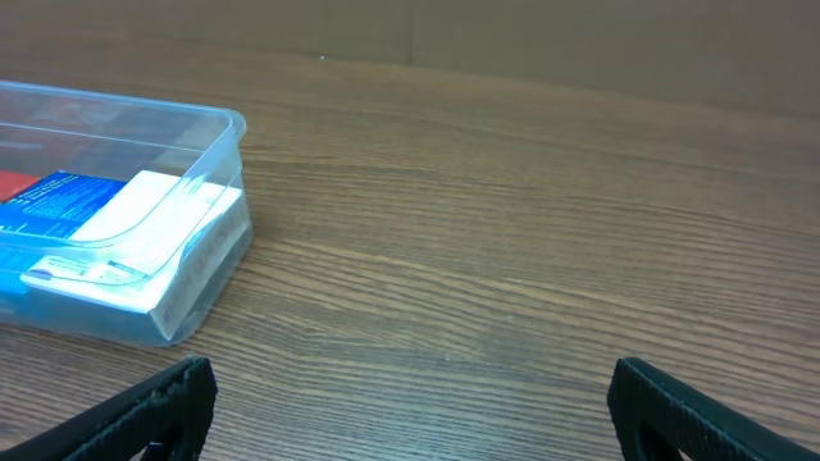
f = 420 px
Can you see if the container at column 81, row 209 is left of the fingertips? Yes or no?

yes

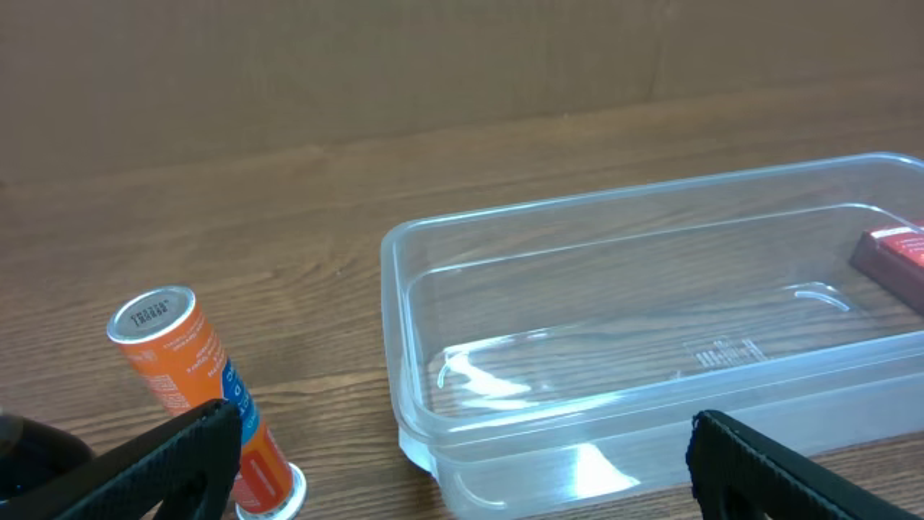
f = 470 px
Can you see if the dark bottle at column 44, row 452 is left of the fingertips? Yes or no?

yes

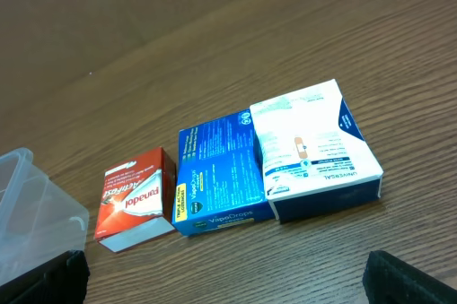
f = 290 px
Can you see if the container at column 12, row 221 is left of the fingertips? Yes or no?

yes

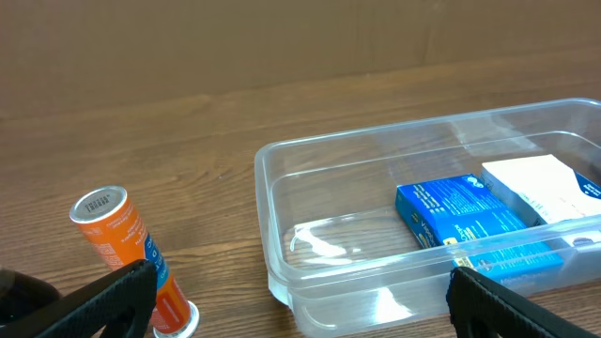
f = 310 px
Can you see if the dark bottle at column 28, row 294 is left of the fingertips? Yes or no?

yes

